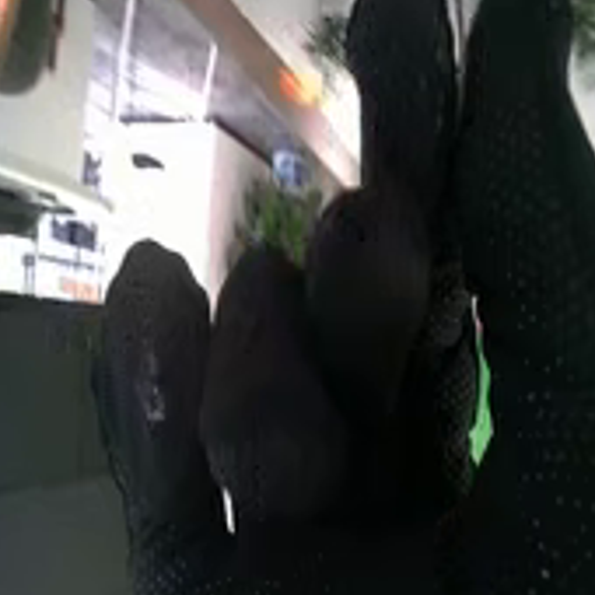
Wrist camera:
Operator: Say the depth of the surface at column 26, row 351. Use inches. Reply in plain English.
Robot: Relative to the camera, the surface at column 26, row 351 sits at a depth of 21.5 inches.
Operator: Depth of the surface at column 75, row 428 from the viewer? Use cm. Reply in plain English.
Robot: The range from the camera to the surface at column 75, row 428 is 58.7 centimeters.
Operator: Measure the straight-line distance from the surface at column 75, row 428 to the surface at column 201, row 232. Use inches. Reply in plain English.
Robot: The straight-line distance between the surface at column 75, row 428 and the surface at column 201, row 232 is 97.8 inches.
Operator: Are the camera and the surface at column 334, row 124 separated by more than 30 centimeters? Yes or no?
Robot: no
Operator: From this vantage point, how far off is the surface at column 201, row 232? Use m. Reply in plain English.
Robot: Seen from the camera, the surface at column 201, row 232 lies at a depth of 3.011 meters.
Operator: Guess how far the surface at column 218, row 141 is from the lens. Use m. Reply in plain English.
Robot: The surface at column 218, row 141 is at a depth of 3.051 meters.
